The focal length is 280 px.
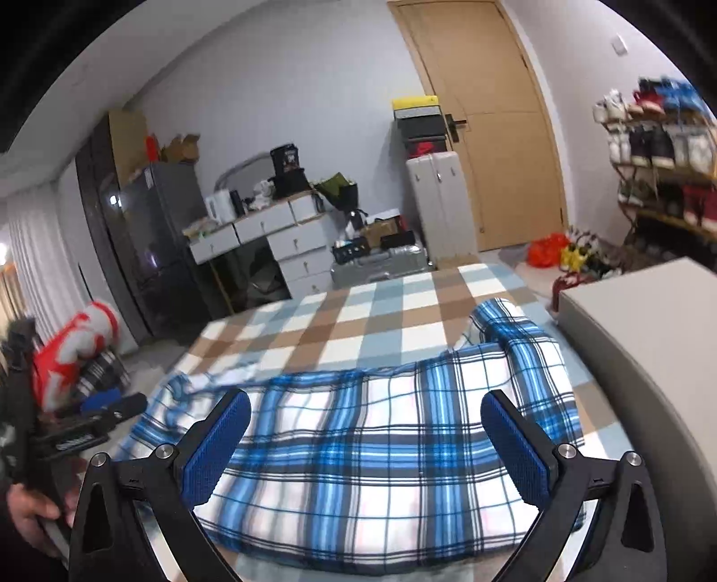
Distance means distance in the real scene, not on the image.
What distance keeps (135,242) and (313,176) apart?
54.72 inches

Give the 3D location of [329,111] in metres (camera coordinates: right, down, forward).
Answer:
(-0.229, -1.294, 1.477)

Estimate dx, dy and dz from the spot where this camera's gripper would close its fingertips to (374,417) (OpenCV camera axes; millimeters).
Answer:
(8, 58, 98)

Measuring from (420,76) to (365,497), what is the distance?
6.644 feet

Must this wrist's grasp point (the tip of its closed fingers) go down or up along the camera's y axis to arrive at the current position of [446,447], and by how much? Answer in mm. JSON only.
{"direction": "down", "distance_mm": 74}

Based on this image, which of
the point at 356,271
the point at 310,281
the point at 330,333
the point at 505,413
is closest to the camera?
the point at 505,413

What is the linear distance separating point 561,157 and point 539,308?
1762 mm

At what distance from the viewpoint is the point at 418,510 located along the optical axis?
0.515 feet

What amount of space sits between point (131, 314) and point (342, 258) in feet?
6.31

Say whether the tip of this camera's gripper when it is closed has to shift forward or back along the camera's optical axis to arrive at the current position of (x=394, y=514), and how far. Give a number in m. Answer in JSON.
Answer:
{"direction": "forward", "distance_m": 0.030}

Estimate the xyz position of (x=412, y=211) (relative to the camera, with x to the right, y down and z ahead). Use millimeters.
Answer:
(328, -650, 1761)

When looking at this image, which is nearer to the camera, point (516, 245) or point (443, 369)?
point (443, 369)

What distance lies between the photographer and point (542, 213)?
1.58m

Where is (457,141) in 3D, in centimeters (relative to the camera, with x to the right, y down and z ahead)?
(60.3, -107.0, 147.6)

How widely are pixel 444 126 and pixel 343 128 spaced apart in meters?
0.69

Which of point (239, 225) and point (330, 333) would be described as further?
point (239, 225)

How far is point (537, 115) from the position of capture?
1.26m

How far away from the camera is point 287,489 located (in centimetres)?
19.4

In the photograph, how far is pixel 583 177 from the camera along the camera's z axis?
119.5 centimetres

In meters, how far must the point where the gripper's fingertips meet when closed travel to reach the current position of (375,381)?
0.14

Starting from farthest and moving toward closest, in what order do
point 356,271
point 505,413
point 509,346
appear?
point 356,271 → point 509,346 → point 505,413

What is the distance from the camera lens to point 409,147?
1.29m

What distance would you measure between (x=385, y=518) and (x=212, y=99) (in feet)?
7.92

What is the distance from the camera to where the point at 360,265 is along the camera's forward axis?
127.8 cm

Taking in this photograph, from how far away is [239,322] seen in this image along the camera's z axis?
0.66 metres

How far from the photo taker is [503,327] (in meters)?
0.26

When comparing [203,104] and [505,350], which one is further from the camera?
[203,104]
